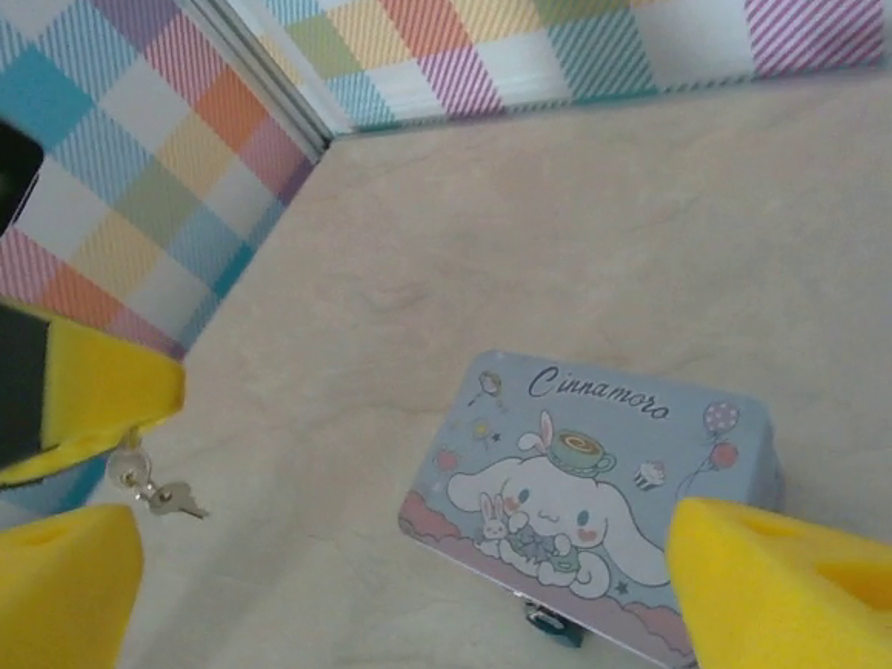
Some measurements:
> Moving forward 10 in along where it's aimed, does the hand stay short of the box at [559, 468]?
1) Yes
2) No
2
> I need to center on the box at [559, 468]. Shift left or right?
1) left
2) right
2
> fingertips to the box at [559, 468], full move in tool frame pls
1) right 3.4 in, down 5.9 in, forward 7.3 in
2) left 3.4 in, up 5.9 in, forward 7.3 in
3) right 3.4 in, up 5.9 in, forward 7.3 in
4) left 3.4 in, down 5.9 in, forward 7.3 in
1
